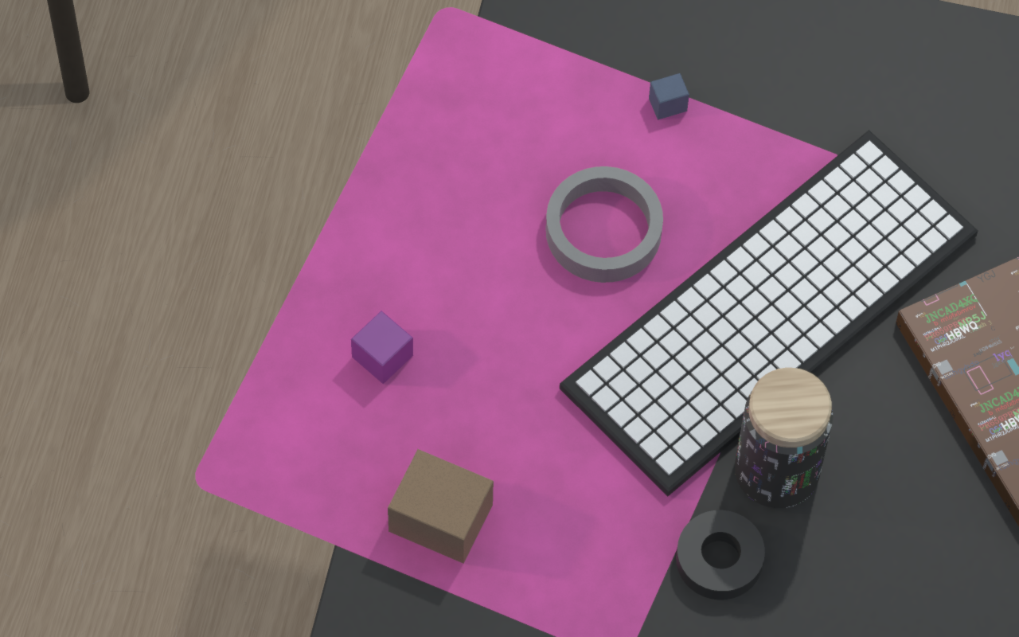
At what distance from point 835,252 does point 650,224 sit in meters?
0.157

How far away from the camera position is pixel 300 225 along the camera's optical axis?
3970 millimetres

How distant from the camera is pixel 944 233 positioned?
294.5cm

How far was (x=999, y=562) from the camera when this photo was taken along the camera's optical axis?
2832 mm

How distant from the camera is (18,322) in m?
3.911

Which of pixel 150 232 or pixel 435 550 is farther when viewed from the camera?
pixel 150 232

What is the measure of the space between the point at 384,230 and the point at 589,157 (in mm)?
187

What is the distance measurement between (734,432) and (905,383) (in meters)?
0.154

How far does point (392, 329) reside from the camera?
113.22 inches

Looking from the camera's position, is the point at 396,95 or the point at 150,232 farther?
the point at 150,232

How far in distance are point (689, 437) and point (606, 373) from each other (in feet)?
0.289

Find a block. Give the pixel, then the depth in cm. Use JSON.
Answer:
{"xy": [669, 96], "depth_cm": 298.4}

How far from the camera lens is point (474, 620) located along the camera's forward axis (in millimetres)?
2802

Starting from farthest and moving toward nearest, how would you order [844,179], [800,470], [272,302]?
[272,302]
[844,179]
[800,470]

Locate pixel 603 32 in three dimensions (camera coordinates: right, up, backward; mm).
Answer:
(81, 248, -3047)

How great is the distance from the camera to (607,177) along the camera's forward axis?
2955 mm

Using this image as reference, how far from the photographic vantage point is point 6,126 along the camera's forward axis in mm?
4022

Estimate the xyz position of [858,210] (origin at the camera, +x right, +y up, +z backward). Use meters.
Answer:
(0.293, 0.091, -2.954)
